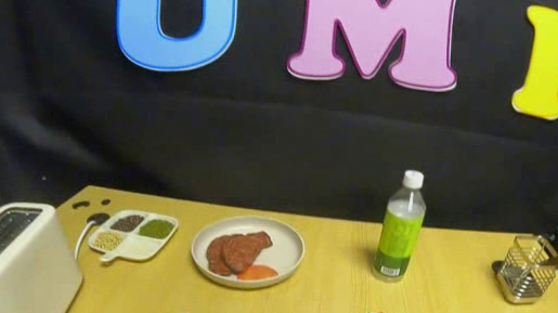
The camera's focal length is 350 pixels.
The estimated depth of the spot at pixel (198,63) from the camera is 72 cm.
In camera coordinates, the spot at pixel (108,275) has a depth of 52 cm.
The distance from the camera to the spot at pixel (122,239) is 61 cm.
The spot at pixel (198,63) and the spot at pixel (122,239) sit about 44 cm from each other.
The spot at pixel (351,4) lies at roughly 63 cm from the camera.
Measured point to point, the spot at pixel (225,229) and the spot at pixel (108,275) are 24 cm apart.
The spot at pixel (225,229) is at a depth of 66 cm.
